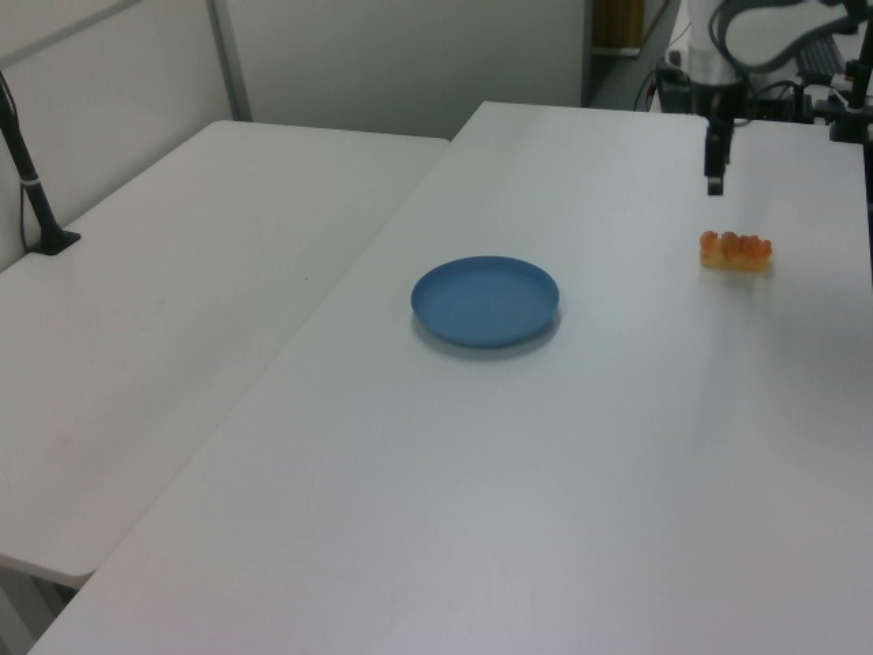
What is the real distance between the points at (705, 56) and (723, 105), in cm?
7.7
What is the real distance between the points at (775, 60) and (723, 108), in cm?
17.3
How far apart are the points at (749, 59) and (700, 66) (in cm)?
14.2
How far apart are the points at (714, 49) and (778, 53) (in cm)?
14.0
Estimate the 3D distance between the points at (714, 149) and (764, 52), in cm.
20.1
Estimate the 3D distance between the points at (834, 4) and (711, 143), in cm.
26.9
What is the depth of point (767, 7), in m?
0.950
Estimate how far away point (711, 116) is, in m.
1.163
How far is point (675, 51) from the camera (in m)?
1.173
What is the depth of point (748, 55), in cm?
98.2
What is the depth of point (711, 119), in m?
1.165
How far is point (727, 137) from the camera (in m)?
1.187
